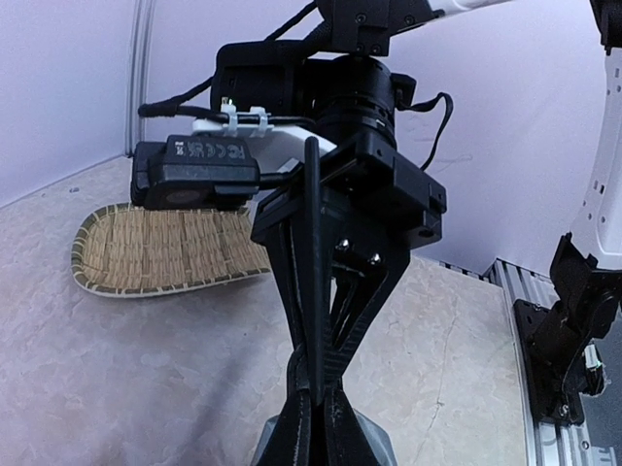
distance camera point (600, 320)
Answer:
about 24.6cm
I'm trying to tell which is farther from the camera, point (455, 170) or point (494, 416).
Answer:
point (455, 170)
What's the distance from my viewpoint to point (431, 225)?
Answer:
about 16.0cm
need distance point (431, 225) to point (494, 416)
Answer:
about 22.5cm
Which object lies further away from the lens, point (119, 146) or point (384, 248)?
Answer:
point (119, 146)
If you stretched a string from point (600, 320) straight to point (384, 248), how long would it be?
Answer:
about 27.1cm
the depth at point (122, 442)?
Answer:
about 18.2cm
